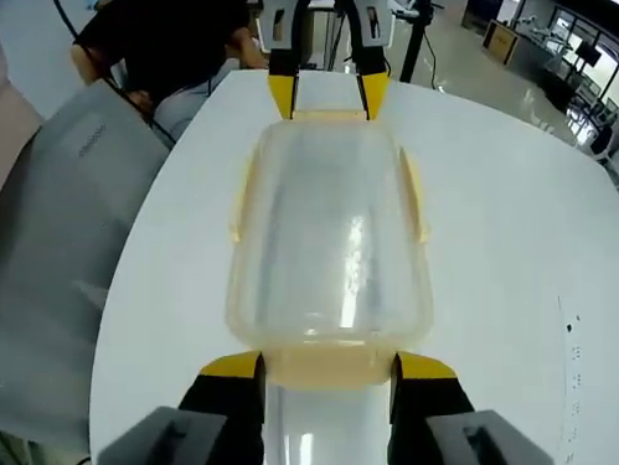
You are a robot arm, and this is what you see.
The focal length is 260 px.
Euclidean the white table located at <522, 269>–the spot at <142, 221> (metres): 0.486
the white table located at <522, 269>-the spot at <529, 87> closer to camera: white table located at <522, 269>
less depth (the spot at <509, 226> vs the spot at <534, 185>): spot at <509, 226>
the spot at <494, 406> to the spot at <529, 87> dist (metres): 4.561
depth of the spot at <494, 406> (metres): 0.171
